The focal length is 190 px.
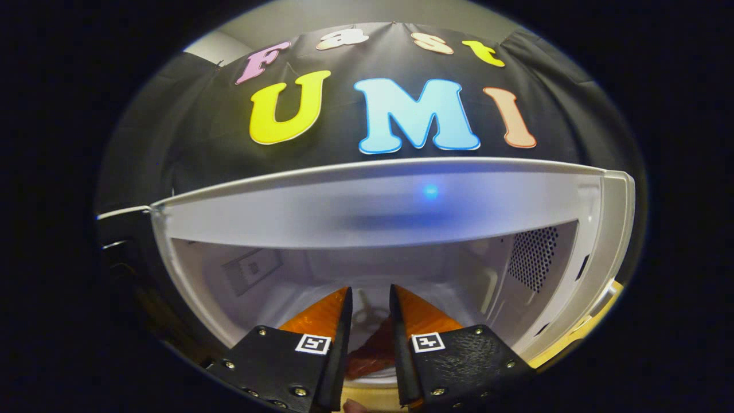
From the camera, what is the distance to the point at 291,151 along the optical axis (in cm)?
44.6

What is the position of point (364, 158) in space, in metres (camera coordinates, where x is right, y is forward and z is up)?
(-0.020, 0.437, 0.155)

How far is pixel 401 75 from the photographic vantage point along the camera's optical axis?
0.42 m

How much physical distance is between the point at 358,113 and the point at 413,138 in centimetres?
16.5

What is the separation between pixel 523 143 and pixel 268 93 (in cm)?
86.8

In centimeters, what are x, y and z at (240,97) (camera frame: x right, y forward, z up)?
(-51.1, 44.5, 51.5)

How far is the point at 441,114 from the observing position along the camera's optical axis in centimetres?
41.5

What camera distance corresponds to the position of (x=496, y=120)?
40.8cm

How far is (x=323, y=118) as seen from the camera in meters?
0.44

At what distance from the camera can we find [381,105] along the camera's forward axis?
424 mm

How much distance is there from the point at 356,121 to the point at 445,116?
0.24 metres

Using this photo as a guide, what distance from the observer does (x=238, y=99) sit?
44.5 cm

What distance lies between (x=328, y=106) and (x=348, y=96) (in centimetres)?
6.7

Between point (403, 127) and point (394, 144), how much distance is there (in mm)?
60

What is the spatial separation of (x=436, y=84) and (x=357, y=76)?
0.24m

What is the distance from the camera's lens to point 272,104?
44.3 centimetres

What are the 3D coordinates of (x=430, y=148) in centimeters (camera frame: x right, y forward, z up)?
(14.3, 42.4, 18.4)

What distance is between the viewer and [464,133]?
41.5cm
